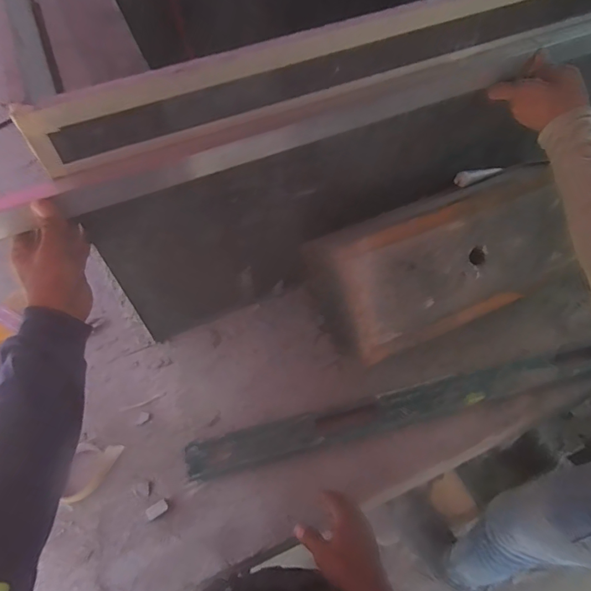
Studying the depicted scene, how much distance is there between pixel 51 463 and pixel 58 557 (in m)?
0.32

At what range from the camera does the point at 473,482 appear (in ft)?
3.70

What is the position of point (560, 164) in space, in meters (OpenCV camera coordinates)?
(0.368, -0.182, 0.607)

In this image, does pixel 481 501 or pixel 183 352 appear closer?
pixel 183 352

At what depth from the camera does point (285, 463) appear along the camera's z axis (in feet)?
2.30

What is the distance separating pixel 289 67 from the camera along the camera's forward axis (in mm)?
512

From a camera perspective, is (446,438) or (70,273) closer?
(70,273)

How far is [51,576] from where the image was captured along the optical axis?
63.3 cm

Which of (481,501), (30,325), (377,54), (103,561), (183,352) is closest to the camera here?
(30,325)

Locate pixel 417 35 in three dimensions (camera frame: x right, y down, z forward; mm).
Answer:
(158, -336, 566)

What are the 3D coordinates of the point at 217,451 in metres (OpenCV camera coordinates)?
(-0.126, 0.254, 0.710)

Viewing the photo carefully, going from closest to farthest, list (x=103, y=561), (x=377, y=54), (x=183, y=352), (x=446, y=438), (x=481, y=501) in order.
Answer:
(x=377, y=54)
(x=103, y=561)
(x=446, y=438)
(x=183, y=352)
(x=481, y=501)

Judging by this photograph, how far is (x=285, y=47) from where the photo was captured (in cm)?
49.6

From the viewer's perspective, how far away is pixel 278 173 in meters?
0.62

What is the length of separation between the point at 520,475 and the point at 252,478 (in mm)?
754

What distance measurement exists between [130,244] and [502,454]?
1028mm

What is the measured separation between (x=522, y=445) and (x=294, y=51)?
1.05 metres

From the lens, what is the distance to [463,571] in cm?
103.9

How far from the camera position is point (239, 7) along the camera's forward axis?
1.72m

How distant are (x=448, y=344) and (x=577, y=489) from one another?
304mm

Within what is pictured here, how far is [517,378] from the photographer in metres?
0.77

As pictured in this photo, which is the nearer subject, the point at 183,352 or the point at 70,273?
the point at 70,273

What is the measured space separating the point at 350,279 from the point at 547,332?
1.388ft
